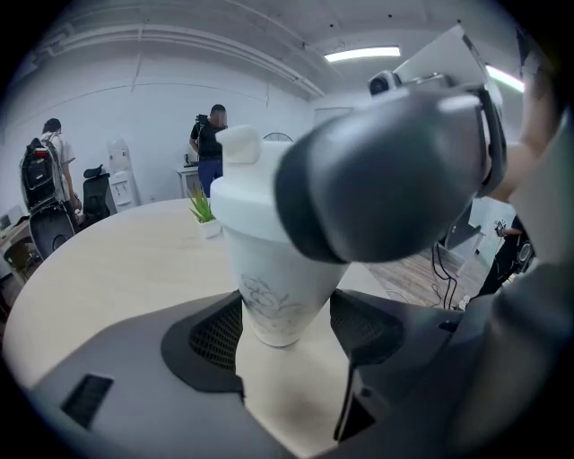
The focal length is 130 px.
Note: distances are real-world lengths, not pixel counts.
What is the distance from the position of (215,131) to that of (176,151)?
0.91 metres

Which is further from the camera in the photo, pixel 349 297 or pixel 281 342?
pixel 281 342

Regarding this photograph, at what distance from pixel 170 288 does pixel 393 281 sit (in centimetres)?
181.5

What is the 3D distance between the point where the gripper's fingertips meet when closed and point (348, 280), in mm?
174

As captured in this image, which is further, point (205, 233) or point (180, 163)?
point (180, 163)

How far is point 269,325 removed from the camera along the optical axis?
0.10 m

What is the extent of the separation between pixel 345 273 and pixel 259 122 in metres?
3.19

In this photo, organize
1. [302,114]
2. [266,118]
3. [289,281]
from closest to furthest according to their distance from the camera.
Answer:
[289,281] → [266,118] → [302,114]

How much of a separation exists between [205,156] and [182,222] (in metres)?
1.49

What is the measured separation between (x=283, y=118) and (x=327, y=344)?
3.76 metres

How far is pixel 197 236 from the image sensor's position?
0.30m

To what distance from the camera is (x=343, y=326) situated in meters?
0.07

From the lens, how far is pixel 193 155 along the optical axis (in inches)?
70.33

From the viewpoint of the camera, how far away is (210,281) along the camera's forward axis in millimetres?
199

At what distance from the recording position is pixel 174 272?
19.7 cm

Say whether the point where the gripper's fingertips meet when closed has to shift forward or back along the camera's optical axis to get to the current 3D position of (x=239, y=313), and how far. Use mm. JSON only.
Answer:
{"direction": "back", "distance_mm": 30}

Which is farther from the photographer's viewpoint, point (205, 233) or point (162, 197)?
point (162, 197)

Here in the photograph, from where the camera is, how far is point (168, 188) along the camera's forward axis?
168.6 cm

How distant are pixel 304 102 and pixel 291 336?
14.614ft

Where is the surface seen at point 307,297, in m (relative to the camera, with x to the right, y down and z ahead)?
(0.010, 0.034, 0.062)

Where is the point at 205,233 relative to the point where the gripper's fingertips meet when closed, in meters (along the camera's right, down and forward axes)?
(-0.197, -0.040, 0.176)

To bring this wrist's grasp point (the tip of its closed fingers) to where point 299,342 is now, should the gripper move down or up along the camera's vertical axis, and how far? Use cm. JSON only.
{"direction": "down", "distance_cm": 8.9}

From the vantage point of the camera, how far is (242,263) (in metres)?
0.06

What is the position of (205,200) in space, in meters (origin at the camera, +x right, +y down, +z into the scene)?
(-0.177, -0.060, 0.264)

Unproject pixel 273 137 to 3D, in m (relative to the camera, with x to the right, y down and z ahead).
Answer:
(-0.319, -1.986, 2.644)

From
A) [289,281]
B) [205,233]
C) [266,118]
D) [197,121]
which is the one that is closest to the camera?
[289,281]

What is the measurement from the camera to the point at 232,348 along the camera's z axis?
2.65 inches
